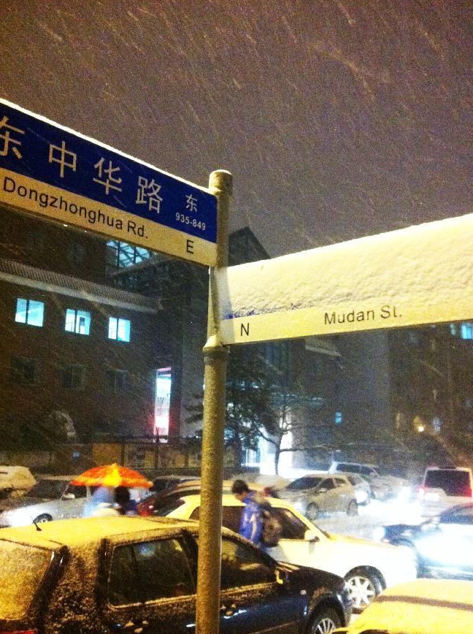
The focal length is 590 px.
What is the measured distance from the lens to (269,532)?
7.66 meters

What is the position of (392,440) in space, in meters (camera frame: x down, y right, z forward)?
(9.25, 11.66, 44.23)

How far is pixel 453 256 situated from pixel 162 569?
329 cm

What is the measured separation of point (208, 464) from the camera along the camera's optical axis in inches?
124

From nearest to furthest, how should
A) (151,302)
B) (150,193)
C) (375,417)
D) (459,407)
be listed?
(150,193) → (151,302) → (375,417) → (459,407)

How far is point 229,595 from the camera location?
4.97 meters

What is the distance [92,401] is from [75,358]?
8.61ft

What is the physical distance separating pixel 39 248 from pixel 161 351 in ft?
31.2

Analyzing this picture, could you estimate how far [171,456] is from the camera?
31.2 meters

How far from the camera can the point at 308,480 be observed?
66.8 ft

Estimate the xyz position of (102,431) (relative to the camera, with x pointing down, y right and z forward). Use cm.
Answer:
(637, -746, 3306)

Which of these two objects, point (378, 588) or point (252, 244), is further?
point (252, 244)

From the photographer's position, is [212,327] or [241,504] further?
[241,504]

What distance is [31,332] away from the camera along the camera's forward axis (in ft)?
103

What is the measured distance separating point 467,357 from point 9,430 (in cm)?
4260

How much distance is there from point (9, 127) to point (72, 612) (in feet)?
9.80

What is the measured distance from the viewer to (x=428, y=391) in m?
49.7

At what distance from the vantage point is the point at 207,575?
3088mm

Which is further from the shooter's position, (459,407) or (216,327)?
(459,407)

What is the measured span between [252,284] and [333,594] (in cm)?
413

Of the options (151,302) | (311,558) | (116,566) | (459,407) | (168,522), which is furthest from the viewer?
(459,407)

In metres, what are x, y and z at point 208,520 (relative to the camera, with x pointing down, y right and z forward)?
(1.07, -0.15, 3.11)

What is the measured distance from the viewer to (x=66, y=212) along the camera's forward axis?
2975 mm
